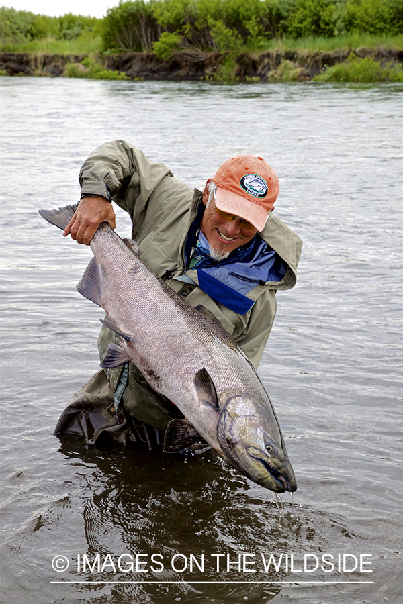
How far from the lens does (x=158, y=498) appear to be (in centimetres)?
343

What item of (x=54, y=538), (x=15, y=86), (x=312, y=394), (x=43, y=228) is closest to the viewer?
(x=54, y=538)

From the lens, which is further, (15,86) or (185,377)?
(15,86)

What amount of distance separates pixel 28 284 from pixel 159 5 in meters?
49.1

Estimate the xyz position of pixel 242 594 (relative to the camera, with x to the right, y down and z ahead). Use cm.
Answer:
(18, 128, 281)

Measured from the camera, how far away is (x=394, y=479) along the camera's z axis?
12.3ft

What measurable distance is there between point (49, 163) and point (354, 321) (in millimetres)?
8257

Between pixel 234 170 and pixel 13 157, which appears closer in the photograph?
pixel 234 170

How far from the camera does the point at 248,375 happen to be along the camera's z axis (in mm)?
2818

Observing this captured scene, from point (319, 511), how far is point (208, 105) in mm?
20426

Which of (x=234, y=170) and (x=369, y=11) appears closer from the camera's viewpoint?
(x=234, y=170)

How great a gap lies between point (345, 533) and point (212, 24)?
4651 cm

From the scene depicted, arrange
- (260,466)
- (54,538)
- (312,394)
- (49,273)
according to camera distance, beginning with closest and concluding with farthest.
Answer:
(260,466) → (54,538) → (312,394) → (49,273)

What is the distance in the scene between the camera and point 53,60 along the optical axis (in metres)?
46.9

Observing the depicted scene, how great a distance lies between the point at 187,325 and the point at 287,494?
1248 mm

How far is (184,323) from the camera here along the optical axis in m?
2.99

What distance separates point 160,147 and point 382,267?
8055mm

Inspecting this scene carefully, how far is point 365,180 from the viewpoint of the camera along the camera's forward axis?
11.3 m

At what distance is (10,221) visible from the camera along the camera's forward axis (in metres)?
8.52

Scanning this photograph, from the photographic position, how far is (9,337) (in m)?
5.30

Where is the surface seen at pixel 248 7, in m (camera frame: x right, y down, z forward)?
(3.30, -20.50, 44.72)

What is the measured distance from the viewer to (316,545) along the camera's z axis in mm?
3184

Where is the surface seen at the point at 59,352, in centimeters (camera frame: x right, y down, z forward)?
(-112, 40, 508)
